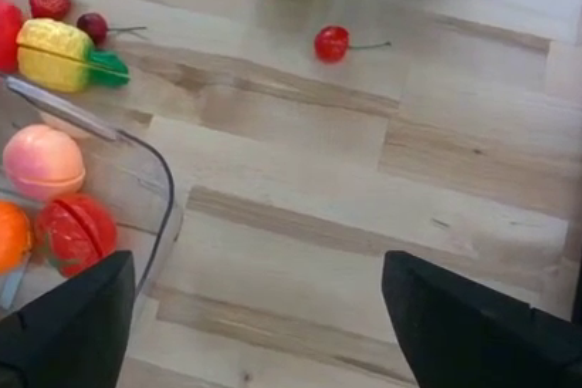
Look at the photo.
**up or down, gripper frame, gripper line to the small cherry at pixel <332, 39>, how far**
1.6 inches up

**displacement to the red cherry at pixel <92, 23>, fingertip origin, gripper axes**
4.4 inches to the left, then 2.1 inches up, then 10.8 inches forward

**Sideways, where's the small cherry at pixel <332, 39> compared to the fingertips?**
2.6 inches to the right

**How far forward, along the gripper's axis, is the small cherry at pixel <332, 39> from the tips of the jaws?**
Approx. 10.1 inches

